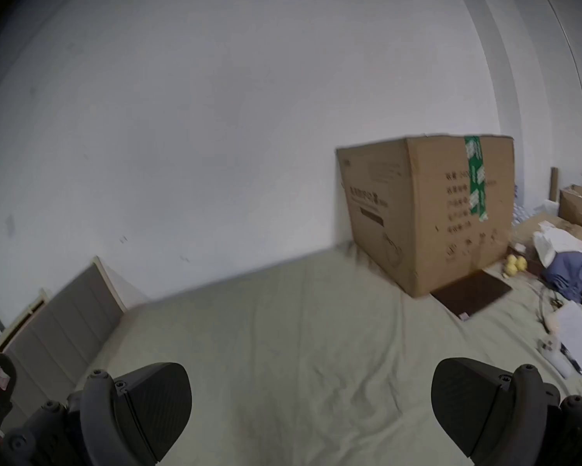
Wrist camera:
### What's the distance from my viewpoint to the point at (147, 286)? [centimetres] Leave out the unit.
113.7

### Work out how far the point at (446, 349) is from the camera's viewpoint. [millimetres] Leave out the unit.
403

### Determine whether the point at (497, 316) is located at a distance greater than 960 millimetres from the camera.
No

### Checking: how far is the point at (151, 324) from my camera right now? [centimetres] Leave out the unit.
88.7

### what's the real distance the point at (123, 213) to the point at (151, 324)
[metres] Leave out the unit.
0.610

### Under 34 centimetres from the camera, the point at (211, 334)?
No

